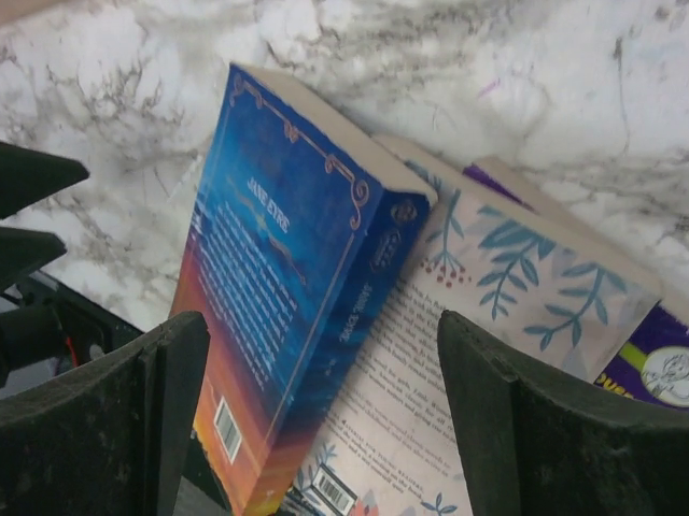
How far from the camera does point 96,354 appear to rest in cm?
47.2

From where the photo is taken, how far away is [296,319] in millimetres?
202

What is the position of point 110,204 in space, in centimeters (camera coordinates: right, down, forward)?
(-20.8, -4.7, 41.0)

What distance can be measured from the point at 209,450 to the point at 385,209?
202mm

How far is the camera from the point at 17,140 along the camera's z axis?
19.24 inches

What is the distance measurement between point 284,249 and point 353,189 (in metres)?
0.054

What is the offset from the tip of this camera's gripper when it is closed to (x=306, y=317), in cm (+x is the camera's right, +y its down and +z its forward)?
(-0.9, 0.5, 4.7)

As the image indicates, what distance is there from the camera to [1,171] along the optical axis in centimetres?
30.4

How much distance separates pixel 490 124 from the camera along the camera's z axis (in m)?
0.212

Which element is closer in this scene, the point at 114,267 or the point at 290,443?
the point at 290,443

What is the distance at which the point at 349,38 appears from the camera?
242 mm

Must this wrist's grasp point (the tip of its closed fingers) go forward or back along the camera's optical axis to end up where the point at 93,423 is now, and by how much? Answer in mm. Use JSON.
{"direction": "back", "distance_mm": 70}

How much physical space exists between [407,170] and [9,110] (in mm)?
503

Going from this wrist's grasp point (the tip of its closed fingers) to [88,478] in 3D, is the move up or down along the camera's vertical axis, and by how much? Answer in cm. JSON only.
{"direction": "down", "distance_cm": 1.8}

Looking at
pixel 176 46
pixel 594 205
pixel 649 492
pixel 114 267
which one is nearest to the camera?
pixel 649 492

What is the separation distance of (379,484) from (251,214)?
0.150 meters

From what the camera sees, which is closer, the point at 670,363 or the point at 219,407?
the point at 670,363

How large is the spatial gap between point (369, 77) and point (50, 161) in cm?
22.5

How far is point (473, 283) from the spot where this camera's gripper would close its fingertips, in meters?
0.067

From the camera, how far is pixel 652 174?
0.182 metres

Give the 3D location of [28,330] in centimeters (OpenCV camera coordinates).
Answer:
(-32.3, 7.4, 46.8)

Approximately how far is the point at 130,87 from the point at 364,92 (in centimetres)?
21.3

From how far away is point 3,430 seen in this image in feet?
0.191

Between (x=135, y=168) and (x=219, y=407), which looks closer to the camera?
(x=219, y=407)

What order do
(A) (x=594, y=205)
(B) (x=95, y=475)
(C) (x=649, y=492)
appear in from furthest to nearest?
1. (A) (x=594, y=205)
2. (B) (x=95, y=475)
3. (C) (x=649, y=492)

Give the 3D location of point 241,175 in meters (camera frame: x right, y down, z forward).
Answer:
(-0.054, -0.043, 0.246)

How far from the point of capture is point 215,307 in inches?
10.73
